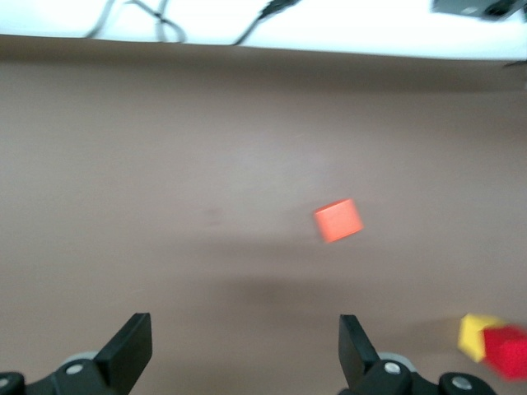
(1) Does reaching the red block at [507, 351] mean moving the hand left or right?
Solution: Right.
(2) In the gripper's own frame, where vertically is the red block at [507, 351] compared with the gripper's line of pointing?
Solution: Down: 162 millimeters.
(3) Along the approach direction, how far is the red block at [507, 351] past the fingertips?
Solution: 247 millimeters.
